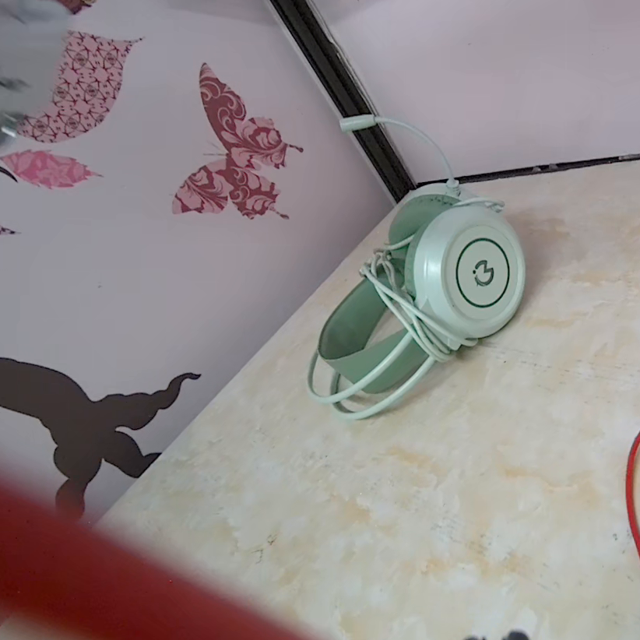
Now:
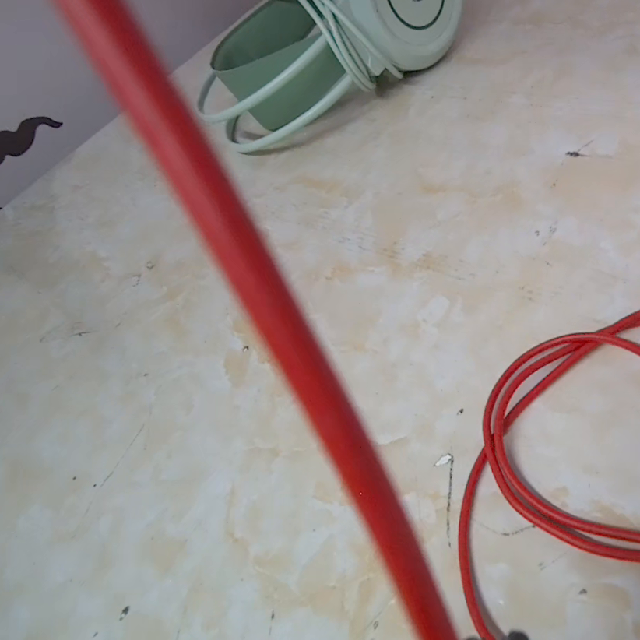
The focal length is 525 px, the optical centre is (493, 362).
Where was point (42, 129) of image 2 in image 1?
[186, 383]
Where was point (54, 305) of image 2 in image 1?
[194, 579]
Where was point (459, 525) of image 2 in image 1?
out of view
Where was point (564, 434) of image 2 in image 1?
out of view
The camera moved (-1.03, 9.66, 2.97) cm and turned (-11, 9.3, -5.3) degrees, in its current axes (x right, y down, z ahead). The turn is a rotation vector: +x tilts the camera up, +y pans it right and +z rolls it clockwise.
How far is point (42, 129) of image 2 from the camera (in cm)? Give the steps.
Match in image 1: (186, 383)
Lens distortion: small, but non-square pixels can throw off triangulation
Depth by eye ≈ 56.8 cm
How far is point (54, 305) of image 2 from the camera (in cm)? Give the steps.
Match in image 1: (194, 579)
Lens distortion: small, but non-square pixels can throw off triangulation
Depth by eye ≈ 37.3 cm
